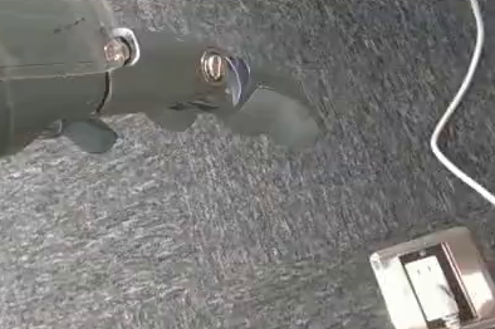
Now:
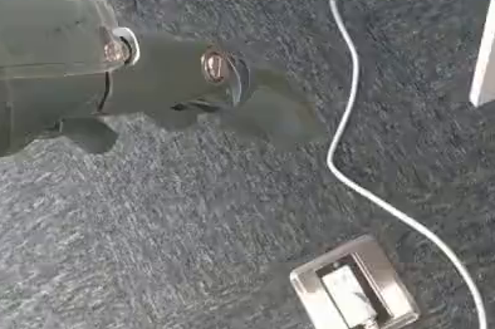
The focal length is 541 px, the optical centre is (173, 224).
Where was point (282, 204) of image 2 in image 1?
[373, 181]
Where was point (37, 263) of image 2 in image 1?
[108, 204]
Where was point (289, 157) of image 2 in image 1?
[388, 133]
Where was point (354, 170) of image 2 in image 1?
[459, 156]
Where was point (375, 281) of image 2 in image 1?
[462, 277]
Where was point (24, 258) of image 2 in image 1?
[95, 198]
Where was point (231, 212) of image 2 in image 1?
[317, 182]
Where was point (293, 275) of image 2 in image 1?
[374, 257]
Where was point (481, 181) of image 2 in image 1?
out of view
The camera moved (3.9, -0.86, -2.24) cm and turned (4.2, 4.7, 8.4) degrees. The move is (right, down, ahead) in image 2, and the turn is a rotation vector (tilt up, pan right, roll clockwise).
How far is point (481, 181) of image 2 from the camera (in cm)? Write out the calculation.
Match in image 1: out of view, so can't triangulate
Depth by eye ≈ 61.8 cm
